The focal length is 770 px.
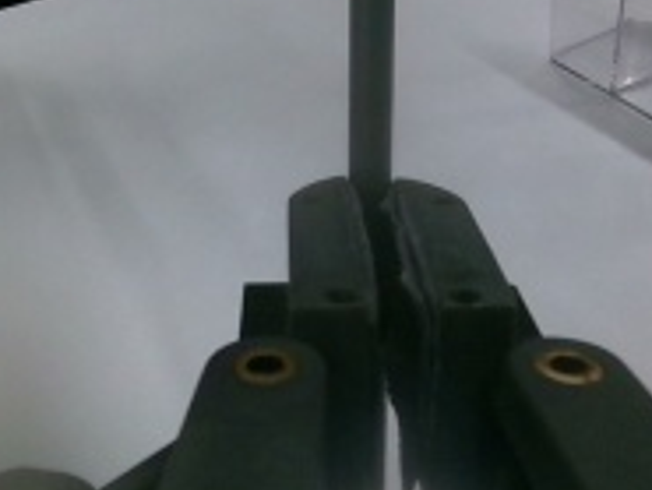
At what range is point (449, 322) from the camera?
0.067 metres

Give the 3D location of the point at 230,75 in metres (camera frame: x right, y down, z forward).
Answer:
(-0.047, -0.084, 0.372)

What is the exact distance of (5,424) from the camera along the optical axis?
23.3 cm

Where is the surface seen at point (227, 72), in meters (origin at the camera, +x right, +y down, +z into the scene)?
(-0.049, -0.086, 0.376)

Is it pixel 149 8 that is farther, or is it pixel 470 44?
pixel 149 8

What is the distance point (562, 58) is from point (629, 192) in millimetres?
87

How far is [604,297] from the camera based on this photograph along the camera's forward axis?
0.778ft

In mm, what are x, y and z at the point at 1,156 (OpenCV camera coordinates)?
(-150, -41, 347)

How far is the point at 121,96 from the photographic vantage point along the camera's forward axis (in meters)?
0.374

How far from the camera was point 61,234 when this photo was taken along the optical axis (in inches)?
11.72

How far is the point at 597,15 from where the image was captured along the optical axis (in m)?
0.300

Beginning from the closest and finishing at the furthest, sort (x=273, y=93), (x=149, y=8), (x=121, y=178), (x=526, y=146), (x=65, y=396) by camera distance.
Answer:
1. (x=65, y=396)
2. (x=526, y=146)
3. (x=121, y=178)
4. (x=273, y=93)
5. (x=149, y=8)

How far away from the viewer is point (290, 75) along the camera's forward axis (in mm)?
363

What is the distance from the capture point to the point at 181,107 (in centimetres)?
35.7

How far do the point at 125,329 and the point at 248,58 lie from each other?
18.0cm

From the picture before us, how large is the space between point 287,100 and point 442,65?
0.241 feet

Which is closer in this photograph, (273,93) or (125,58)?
(273,93)

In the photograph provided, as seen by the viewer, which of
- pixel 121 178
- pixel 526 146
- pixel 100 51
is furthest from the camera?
pixel 100 51

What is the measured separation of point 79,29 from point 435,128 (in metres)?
0.243

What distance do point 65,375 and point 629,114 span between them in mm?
231

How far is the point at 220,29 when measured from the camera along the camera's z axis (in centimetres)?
41.1

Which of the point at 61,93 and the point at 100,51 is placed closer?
the point at 61,93

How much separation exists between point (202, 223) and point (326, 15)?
17.1 cm
